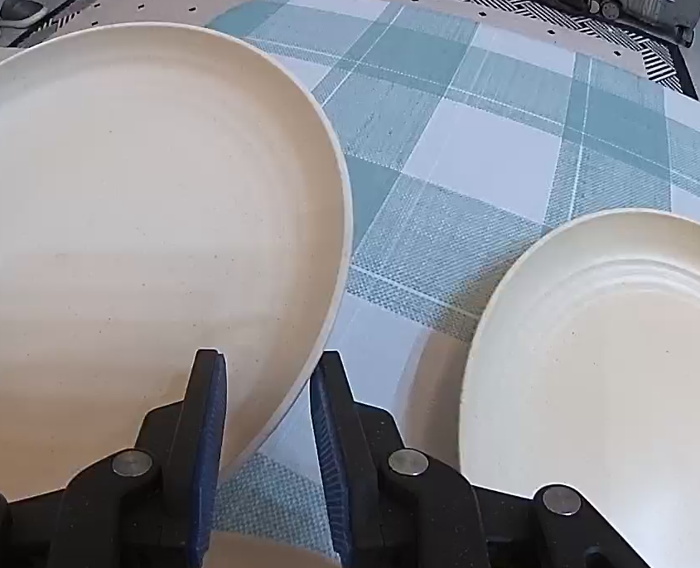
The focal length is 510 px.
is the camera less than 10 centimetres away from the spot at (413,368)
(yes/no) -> no
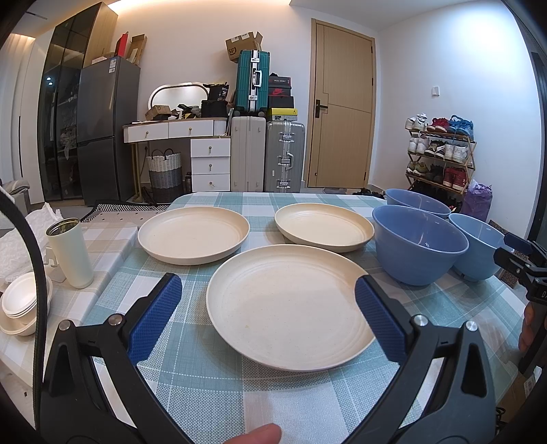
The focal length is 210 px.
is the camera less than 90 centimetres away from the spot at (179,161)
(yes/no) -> no
